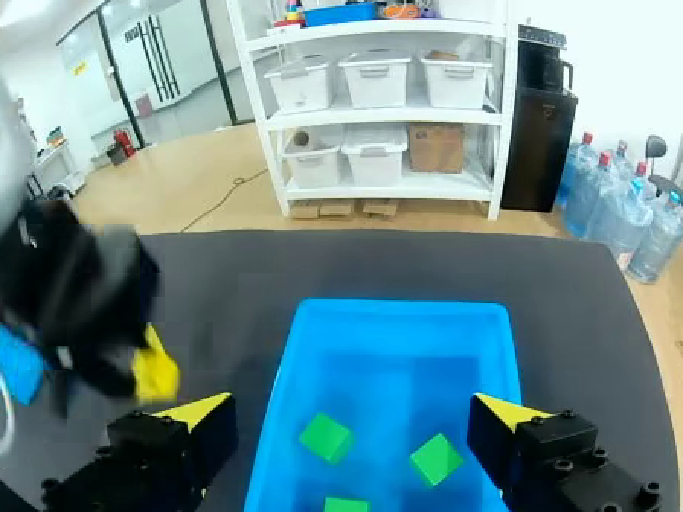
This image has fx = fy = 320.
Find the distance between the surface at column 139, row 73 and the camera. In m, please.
2.758
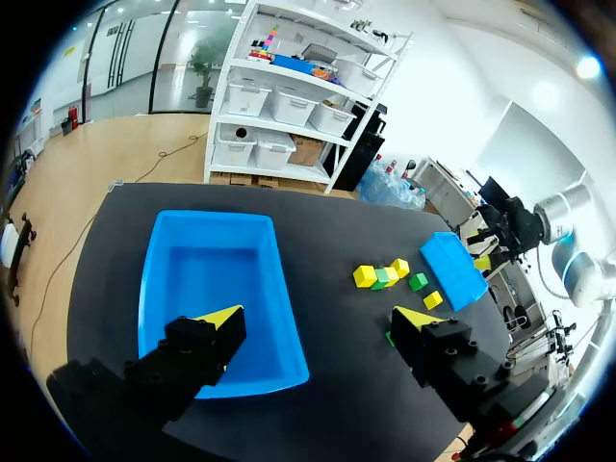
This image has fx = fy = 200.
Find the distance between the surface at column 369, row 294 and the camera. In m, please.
0.363
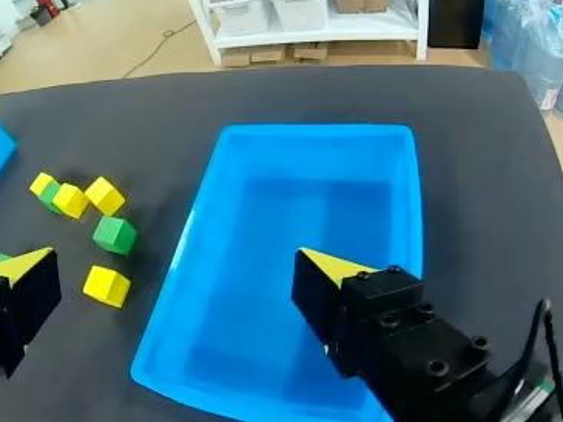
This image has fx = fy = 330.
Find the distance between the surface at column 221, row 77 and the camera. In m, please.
0.439
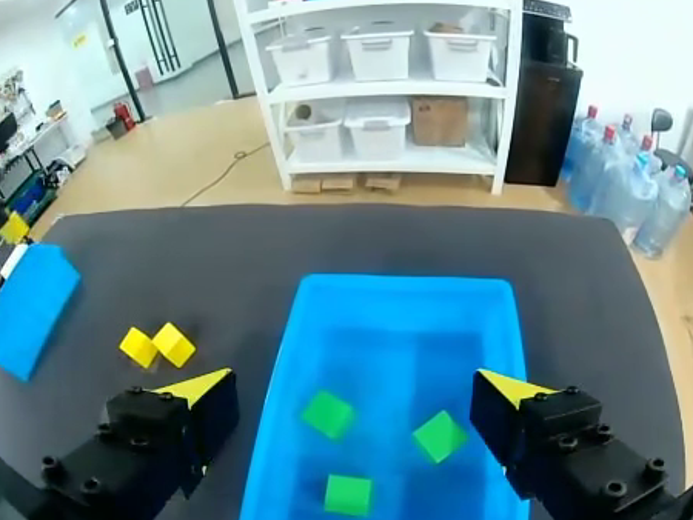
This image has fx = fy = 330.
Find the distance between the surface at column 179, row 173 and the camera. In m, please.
2.109
